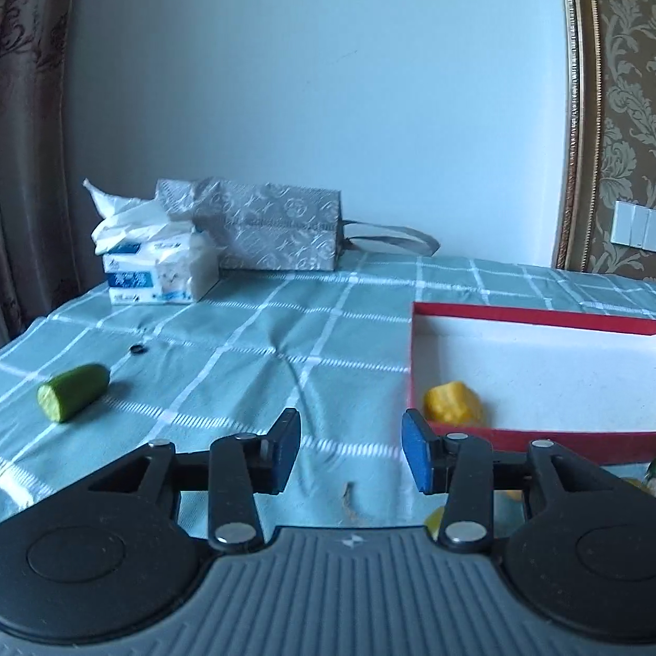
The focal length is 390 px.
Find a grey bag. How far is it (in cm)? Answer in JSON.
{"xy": [270, 226], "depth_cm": 54.9}
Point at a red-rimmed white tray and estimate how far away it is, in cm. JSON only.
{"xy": [587, 382], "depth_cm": 31.1}
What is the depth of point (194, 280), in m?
0.45
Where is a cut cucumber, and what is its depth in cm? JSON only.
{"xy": [77, 387], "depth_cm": 25.4}
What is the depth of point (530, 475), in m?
0.08
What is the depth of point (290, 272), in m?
0.56
